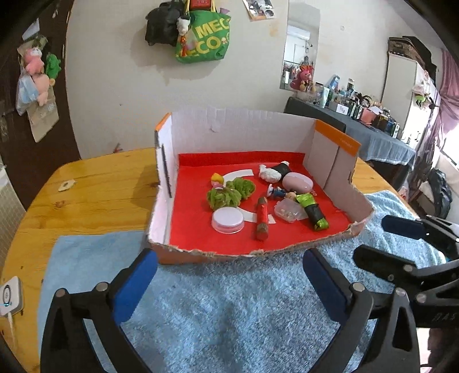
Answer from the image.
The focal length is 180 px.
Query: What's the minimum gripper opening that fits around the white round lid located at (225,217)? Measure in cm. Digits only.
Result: 3.7
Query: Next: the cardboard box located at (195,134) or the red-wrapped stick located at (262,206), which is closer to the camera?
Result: red-wrapped stick
